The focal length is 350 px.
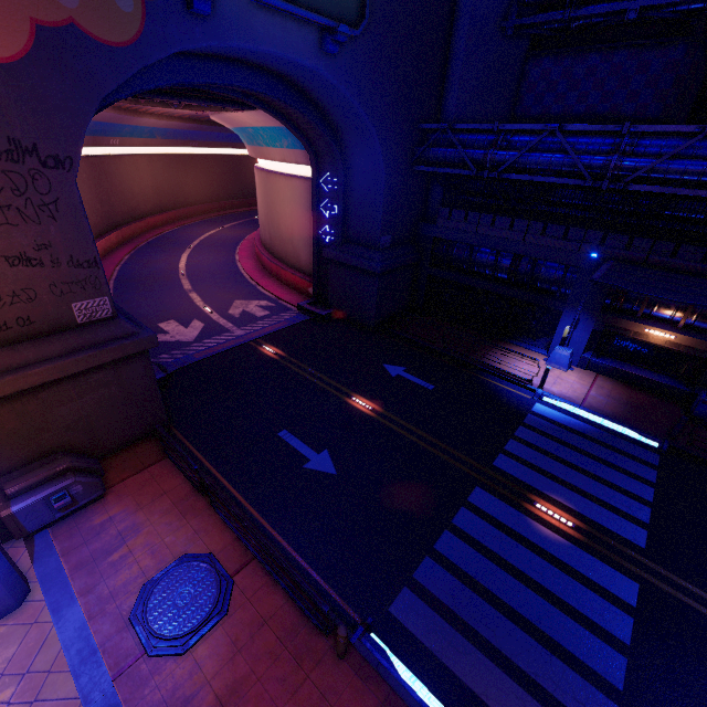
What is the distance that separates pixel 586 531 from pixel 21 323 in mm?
16909

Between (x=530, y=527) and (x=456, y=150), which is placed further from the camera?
(x=456, y=150)

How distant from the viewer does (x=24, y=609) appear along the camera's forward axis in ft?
26.3

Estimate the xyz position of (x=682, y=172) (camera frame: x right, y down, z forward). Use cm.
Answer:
(1180, -649, 1270)

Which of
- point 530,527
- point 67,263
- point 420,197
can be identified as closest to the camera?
point 67,263

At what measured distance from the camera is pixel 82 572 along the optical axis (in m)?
8.74

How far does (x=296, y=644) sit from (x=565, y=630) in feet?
20.6

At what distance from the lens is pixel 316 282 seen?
77.7ft

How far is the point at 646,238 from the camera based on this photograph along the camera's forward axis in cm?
1512

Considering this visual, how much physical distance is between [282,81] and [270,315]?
12.2m

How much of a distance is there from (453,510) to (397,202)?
15.7m

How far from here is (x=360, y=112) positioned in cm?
1541

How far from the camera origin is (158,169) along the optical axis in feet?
139

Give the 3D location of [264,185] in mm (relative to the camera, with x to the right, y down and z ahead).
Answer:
(-6953, -13172, 27641)

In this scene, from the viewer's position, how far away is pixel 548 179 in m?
15.4

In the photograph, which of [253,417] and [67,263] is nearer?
[67,263]

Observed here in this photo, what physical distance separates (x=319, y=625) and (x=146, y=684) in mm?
3514

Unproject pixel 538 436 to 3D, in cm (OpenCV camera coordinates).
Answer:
(737, 332, 1408)

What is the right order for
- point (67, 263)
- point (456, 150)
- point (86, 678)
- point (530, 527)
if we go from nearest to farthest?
point (86, 678) < point (67, 263) < point (530, 527) < point (456, 150)

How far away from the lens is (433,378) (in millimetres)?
17344

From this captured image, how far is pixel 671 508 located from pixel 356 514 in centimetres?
1023

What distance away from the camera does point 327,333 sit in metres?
21.0

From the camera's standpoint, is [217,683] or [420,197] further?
[420,197]
